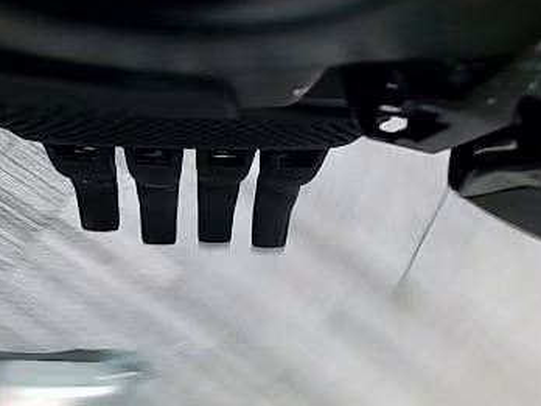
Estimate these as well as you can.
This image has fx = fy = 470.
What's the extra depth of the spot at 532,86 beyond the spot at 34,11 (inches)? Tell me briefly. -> Something like 1.3 inches.
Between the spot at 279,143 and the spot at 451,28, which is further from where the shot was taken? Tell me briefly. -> The spot at 279,143, I'd say.
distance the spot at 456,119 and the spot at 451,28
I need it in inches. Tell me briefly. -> Just about 0.9 inches.
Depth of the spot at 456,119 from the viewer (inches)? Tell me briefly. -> Its depth is about 3.3 inches.
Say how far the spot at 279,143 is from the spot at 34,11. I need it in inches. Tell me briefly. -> 1.9 inches
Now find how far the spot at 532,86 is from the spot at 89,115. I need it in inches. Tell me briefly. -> roughly 2.8 inches
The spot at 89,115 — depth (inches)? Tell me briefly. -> The camera is 2.9 inches from the spot at 89,115.
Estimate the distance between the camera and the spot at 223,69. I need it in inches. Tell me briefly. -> 2.6 inches.
